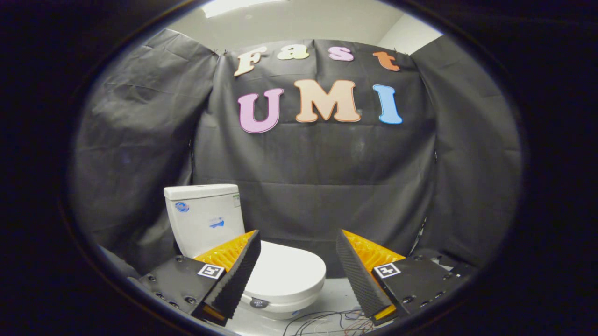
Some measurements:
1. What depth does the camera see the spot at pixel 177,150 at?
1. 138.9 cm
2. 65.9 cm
2
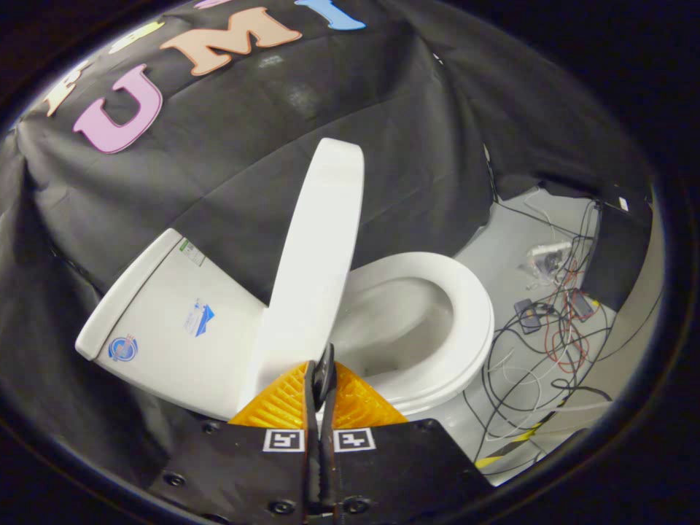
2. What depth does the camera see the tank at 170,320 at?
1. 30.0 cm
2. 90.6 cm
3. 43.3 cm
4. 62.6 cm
1
